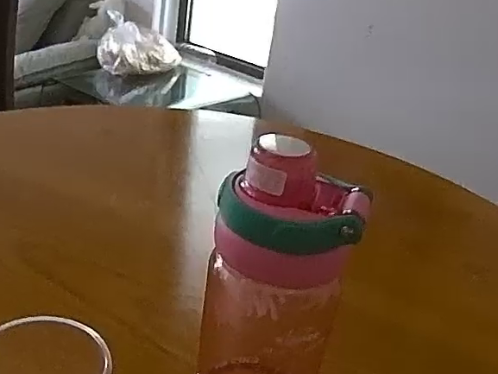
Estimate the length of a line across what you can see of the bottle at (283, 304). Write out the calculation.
True size ≈ 7.0 cm
Opposite edges: (207, 281), (333, 319)
Size in pixels = √((333 − 207)² + (319 − 281)²) = 132 px
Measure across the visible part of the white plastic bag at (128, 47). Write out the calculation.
True size ≈ 24.8 cm
Opposite edges: (97, 47), (175, 47)
Size in pixels = 175 − 97 = 78 px
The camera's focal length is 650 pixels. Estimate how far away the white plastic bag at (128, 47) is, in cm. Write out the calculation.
Depth = focal length × true size ÷ size in pixels = 650 × 24.8 ÷ 78 = 206.7 cm
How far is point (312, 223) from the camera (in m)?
0.300
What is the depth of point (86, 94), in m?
1.932
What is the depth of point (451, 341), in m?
0.518
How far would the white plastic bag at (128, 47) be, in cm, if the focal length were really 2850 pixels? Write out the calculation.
Depth = focal length × true size ÷ size in pixels = 2850 × 24.8 ÷ 78 = 906.2 cm
